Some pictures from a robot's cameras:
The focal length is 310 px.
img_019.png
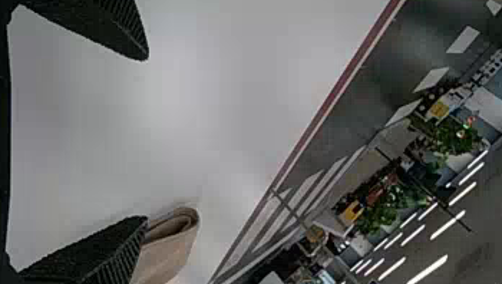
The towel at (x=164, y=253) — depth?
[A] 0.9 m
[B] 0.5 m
B
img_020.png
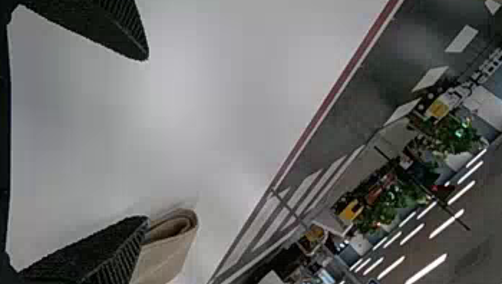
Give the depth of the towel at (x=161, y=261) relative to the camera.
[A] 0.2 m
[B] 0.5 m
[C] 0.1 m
B
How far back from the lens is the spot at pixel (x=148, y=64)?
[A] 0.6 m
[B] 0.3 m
B
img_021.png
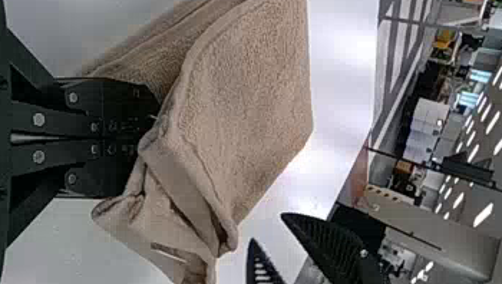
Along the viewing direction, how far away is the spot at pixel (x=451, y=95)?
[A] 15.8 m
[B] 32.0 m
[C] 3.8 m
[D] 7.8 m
D
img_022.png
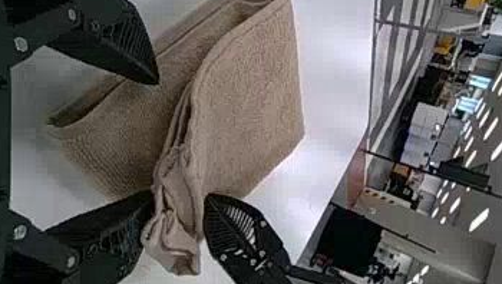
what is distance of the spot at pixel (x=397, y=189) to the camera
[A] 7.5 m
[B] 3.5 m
A
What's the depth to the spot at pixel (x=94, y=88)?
0.2 m.
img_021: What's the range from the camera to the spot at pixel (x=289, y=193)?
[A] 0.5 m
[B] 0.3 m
A
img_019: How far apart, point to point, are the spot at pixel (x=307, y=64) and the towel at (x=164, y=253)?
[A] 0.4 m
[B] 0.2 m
A
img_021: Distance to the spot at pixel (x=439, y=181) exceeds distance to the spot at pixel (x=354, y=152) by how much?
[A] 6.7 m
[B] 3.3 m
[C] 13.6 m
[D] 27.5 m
A
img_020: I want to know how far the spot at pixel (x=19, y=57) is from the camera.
0.2 m.
